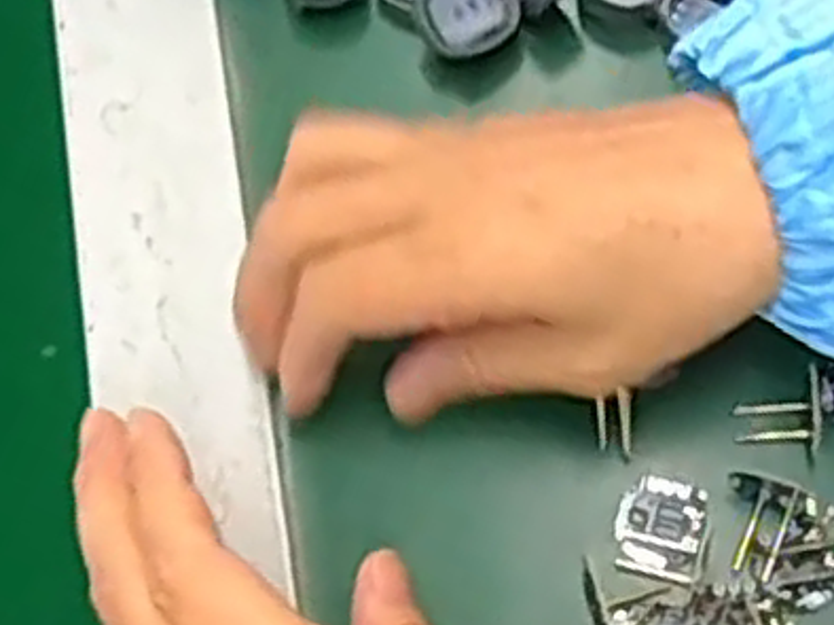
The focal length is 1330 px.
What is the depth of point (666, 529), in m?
0.35
